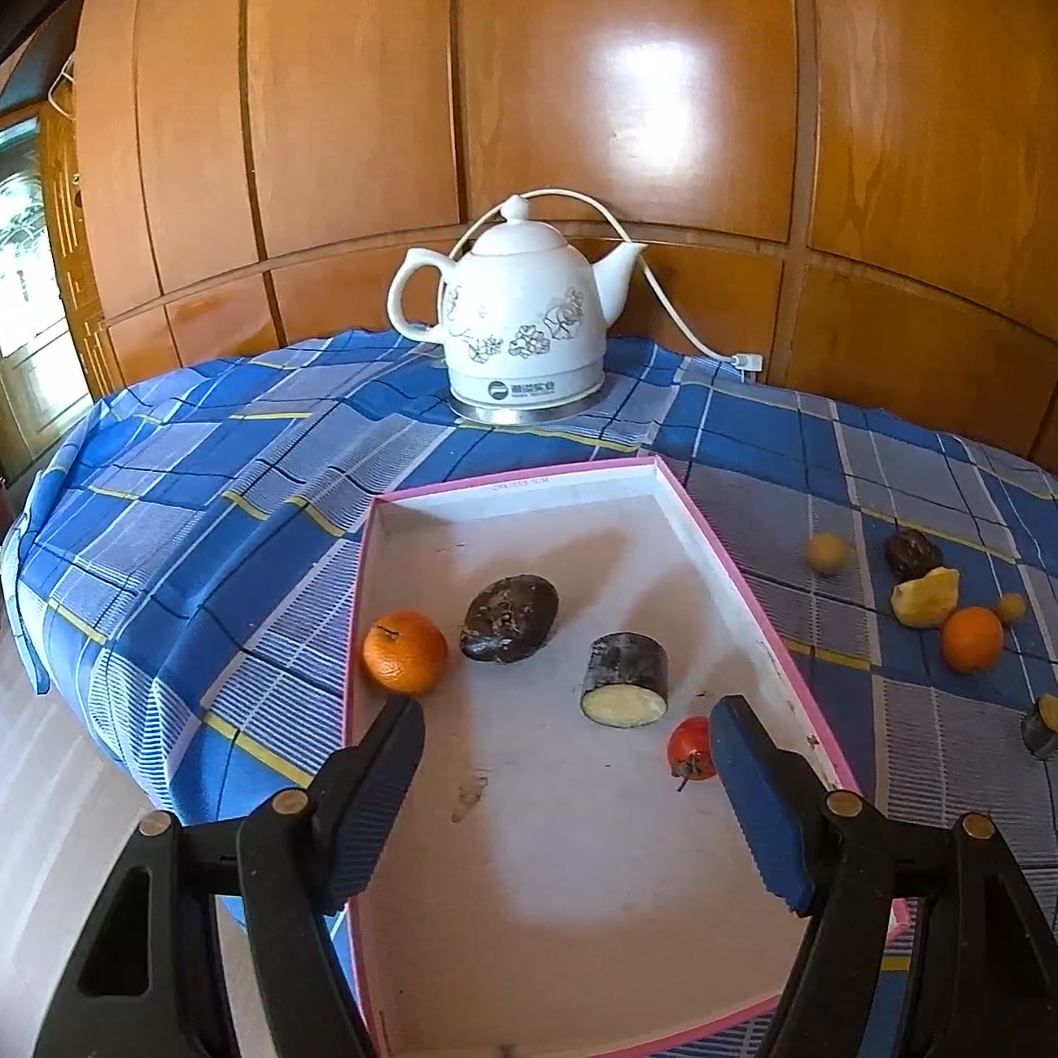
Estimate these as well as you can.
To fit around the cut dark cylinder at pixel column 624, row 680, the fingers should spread 3 cm.
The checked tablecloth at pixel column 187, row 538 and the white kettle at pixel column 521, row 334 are 31 cm apart.
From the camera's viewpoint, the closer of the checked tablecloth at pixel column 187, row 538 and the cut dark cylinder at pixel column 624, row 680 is the cut dark cylinder.
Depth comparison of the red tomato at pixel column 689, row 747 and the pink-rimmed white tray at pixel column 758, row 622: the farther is the pink-rimmed white tray.
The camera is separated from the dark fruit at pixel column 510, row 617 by 22 cm.
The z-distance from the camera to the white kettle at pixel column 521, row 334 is 37 cm.
